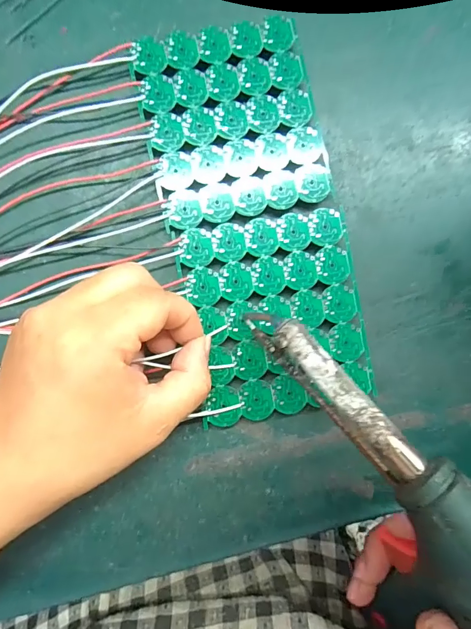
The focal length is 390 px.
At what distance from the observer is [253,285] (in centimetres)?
21.3

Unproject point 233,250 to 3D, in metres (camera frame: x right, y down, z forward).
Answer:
(-0.001, -0.035, 0.213)

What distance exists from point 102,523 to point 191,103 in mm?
234

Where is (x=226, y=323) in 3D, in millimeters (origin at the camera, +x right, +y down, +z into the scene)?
(-5, 5, 211)

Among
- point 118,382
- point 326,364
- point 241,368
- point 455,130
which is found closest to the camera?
point 118,382

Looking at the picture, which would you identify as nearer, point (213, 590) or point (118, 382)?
point (118, 382)

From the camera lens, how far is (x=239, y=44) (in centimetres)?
21.7

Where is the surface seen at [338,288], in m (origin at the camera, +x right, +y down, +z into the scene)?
(0.057, -0.014, 0.216)

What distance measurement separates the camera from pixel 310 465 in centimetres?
22.0

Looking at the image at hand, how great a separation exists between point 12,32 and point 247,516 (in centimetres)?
29.6

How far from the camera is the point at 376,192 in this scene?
23.0 centimetres

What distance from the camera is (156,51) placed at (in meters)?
0.213

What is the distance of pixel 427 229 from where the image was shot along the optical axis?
0.765 feet

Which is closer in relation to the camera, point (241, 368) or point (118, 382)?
point (118, 382)

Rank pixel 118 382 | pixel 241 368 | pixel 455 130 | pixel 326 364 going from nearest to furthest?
pixel 118 382 → pixel 326 364 → pixel 241 368 → pixel 455 130

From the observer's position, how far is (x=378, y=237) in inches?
9.05

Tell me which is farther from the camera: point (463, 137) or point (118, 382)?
point (463, 137)

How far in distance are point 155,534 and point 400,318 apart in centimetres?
18.5

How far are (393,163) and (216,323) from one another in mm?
141

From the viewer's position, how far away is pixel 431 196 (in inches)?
9.18

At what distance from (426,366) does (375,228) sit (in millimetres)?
86

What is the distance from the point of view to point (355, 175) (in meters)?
0.229

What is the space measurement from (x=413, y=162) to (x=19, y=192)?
0.226 meters
